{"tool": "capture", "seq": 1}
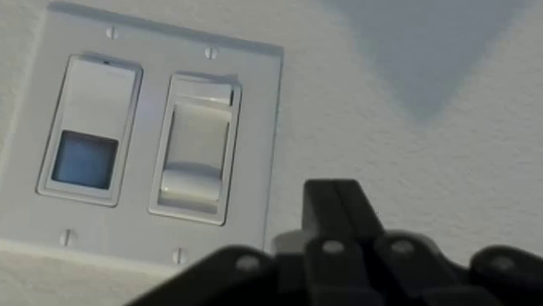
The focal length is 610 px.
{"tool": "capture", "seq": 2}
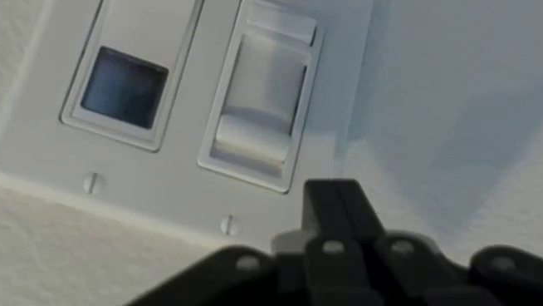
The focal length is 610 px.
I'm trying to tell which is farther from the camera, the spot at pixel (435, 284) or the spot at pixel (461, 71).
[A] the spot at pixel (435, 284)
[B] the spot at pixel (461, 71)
B
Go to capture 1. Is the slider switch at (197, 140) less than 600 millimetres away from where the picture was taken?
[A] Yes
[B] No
A
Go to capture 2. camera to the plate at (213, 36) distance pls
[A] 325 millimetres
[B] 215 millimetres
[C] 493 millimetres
B
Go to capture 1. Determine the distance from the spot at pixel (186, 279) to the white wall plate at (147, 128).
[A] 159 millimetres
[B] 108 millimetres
A
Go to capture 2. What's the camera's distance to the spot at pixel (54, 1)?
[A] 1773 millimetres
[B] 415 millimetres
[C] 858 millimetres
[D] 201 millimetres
D
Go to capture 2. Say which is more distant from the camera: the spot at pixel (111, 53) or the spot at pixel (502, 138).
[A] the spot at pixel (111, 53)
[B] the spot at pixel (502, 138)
B
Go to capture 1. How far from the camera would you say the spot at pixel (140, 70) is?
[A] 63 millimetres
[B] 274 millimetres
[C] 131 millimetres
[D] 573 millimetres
B
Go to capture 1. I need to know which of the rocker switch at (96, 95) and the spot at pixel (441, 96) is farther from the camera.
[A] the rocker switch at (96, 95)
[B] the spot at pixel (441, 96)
B
